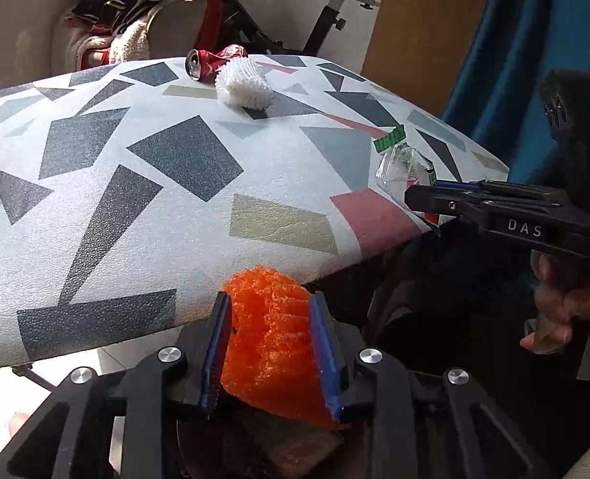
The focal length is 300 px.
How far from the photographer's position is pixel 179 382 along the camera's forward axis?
0.071 metres

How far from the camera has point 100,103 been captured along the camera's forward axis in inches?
13.17

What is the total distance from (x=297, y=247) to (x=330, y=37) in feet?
4.534

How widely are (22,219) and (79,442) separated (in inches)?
9.53

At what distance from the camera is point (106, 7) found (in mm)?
614

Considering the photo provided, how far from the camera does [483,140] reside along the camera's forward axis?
23.83 inches

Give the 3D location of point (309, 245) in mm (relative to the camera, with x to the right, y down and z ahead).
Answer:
(12, 5, 237)

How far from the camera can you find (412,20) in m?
0.624

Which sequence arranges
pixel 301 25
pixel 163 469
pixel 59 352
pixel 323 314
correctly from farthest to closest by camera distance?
pixel 301 25 > pixel 59 352 > pixel 323 314 > pixel 163 469

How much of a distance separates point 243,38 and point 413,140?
1141mm

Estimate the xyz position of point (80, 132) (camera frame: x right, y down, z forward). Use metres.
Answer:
(-0.259, -0.129, 0.278)

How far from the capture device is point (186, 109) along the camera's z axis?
0.353 metres

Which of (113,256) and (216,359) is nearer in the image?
(216,359)

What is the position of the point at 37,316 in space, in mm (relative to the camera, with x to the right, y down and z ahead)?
(-167, 55, 137)

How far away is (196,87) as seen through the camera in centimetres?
41.4

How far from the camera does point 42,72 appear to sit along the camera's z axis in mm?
744

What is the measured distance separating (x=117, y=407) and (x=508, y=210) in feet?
0.602

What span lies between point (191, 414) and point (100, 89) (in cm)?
51.3

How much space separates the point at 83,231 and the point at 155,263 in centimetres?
7.1

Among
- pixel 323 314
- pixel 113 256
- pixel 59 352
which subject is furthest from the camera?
pixel 113 256

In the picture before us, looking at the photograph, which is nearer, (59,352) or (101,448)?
(101,448)

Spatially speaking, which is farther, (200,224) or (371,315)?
(371,315)

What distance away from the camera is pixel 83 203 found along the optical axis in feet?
0.687
